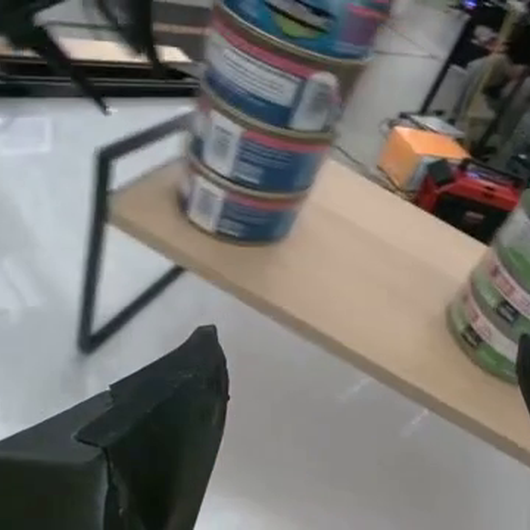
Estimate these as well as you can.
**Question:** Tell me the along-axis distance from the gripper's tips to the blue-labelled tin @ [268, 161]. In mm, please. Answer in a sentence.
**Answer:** In the gripper's forward direction, the gap from the tips to the blue-labelled tin @ [268, 161] measures 165 millimeters.

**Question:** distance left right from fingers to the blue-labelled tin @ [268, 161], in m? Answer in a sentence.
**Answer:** Seen from the wrist camera, the blue-labelled tin @ [268, 161] is offset from the fingertips by 0.045 meters left.

